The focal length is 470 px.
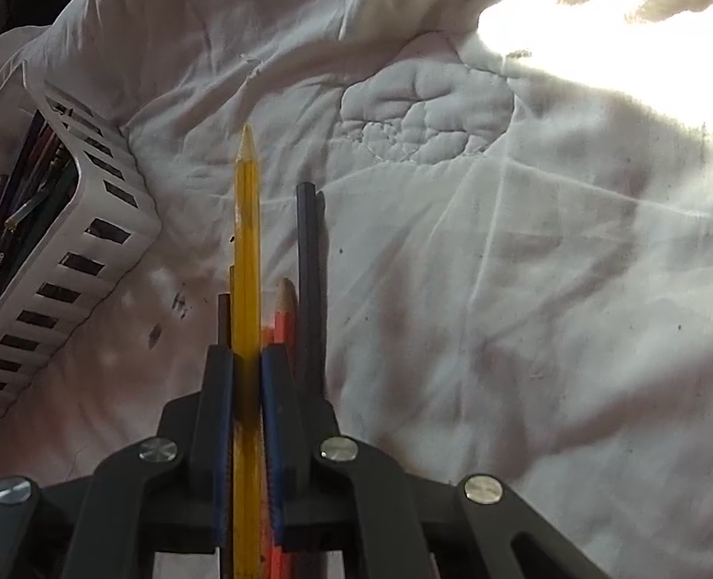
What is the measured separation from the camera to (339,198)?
0.162m

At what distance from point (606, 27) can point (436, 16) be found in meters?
0.059

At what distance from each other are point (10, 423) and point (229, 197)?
22.7 cm

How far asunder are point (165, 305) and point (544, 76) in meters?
0.186

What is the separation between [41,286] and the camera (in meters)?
0.203

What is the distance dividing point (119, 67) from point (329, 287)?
20.4 centimetres

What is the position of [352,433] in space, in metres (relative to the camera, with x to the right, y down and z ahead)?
(0.000, 0.045, 0.143)

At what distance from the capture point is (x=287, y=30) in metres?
0.172

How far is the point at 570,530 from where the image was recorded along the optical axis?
0.099 m

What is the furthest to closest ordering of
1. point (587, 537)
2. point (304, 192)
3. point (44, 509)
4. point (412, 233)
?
point (304, 192) → point (412, 233) → point (587, 537) → point (44, 509)

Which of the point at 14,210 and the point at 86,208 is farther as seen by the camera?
the point at 14,210

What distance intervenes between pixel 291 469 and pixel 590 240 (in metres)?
0.088

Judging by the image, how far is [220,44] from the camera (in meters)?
0.199

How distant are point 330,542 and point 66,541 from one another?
1.79 inches

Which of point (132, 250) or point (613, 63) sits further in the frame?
point (132, 250)

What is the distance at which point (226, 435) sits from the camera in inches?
3.39

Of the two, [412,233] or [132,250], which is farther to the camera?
[132,250]

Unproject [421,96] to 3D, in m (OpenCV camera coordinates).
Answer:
(0.024, -0.062, 0.146)

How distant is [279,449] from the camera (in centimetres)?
8.4

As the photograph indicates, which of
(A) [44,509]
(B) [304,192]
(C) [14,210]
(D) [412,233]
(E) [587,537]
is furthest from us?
(C) [14,210]

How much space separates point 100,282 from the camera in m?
0.226

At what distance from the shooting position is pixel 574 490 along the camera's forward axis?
0.102m

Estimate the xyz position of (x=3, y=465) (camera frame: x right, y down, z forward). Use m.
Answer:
(-0.229, 0.130, 0.240)
